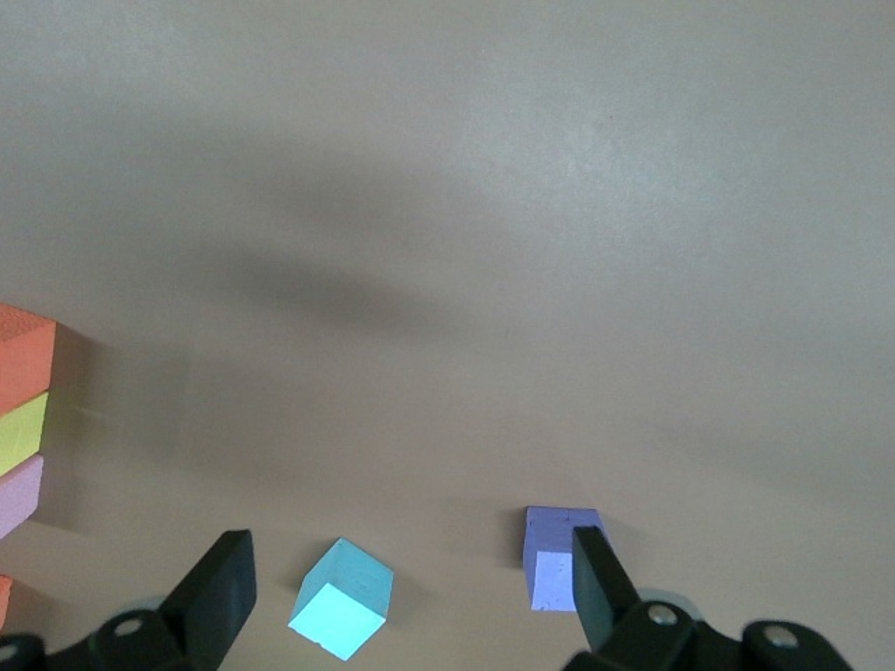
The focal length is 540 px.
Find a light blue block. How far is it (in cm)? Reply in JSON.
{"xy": [340, 608], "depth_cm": 44.4}
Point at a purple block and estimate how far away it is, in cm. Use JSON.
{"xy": [548, 524], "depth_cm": 45.6}
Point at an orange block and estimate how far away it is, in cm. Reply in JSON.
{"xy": [25, 334], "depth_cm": 40.4}
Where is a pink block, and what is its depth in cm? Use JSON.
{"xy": [25, 481], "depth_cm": 45.5}
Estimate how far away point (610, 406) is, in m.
0.446
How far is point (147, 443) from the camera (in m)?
0.466
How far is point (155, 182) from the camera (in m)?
0.400
